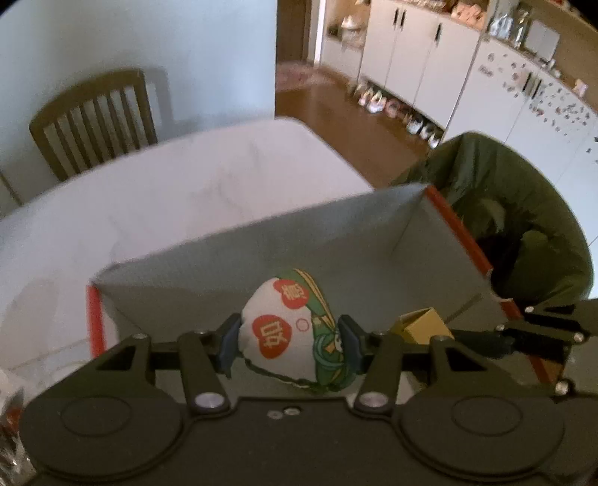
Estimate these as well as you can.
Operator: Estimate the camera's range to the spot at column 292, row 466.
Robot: approx. 4.1 cm
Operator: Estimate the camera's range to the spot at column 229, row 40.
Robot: approx. 80.9 cm
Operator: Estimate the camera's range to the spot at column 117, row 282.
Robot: approx. 16.2 cm
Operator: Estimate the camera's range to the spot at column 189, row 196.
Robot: approx. 33.6 cm
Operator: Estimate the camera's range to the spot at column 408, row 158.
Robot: approx. 165.7 cm
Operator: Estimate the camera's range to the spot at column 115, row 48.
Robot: approx. 60.4 cm
